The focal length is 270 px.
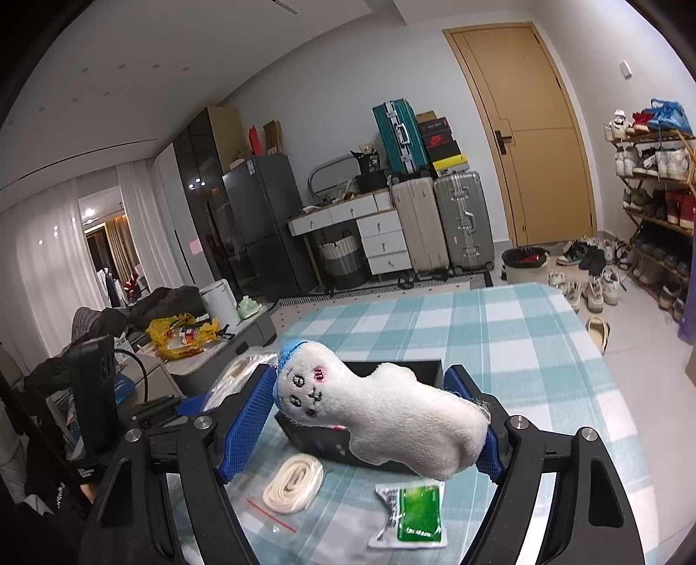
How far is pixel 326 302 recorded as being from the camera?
2241 millimetres

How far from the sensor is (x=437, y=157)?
172.8 cm

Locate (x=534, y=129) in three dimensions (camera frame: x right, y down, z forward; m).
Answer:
(1.496, -1.478, 1.576)

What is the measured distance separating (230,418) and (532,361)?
40.5cm

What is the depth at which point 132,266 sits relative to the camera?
304.7cm

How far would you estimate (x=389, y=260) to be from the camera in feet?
6.98

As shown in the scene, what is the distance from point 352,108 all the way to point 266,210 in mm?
1271

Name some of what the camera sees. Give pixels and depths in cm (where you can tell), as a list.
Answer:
- cream laces (294, 483)
- blue cap (289, 350): 10.6 cm
- black box (322, 443): 27.2 cm
- green packet (418, 513): 18.6 cm

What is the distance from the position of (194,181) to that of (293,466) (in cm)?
330.4

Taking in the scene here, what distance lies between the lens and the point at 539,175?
1756 millimetres

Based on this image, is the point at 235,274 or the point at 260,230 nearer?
the point at 260,230

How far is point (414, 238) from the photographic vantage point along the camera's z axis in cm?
196.7

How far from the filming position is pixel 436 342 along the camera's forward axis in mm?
471

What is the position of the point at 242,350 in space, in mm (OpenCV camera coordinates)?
(-533, 223, 1102)

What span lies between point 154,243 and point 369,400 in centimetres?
401.2

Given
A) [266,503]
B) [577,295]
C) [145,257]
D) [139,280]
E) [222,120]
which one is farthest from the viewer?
[139,280]

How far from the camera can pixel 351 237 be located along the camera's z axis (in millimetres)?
2245

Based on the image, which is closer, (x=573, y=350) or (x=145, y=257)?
(x=573, y=350)
